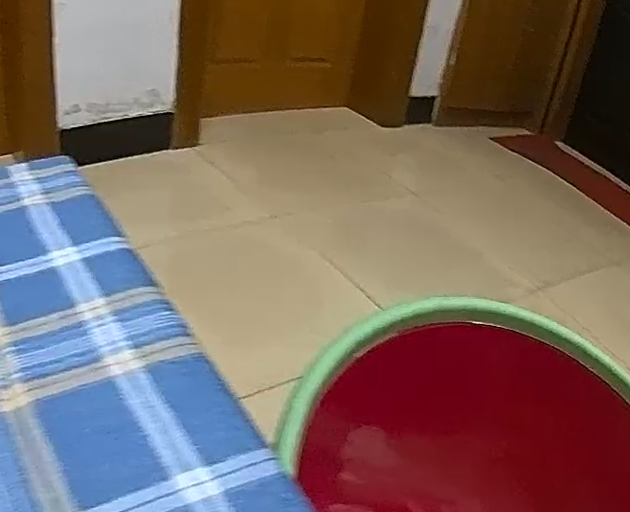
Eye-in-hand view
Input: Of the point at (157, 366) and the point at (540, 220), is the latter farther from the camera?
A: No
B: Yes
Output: B
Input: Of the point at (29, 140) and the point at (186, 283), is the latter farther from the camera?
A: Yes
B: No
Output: B
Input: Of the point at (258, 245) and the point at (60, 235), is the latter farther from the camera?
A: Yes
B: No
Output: B
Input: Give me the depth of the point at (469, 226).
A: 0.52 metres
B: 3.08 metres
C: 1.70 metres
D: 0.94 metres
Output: C
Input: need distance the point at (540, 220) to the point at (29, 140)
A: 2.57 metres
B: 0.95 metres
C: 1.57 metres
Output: C
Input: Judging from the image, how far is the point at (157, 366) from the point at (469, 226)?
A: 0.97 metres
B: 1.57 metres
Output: B
